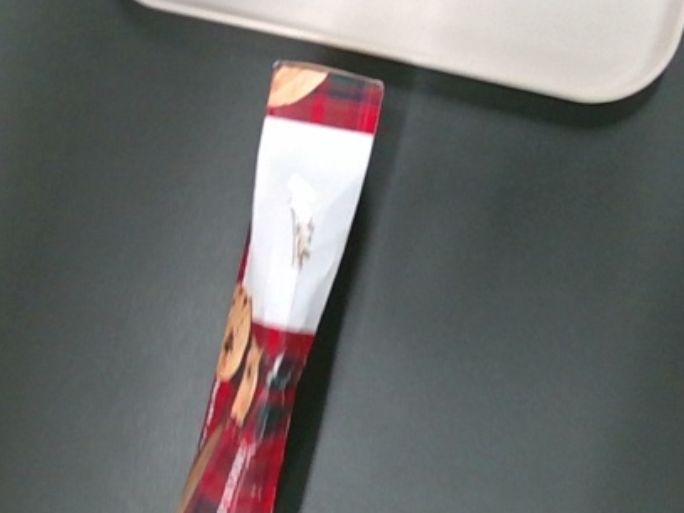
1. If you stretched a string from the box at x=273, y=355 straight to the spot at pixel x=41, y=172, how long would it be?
about 170 millimeters
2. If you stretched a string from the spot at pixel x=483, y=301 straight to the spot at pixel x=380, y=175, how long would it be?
about 76 millimeters
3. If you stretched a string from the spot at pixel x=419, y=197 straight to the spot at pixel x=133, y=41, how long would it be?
about 155 millimeters
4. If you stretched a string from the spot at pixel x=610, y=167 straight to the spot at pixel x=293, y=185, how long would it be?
about 167 millimeters
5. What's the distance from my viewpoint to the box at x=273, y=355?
about 221 millimeters
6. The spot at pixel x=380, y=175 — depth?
about 313 millimeters
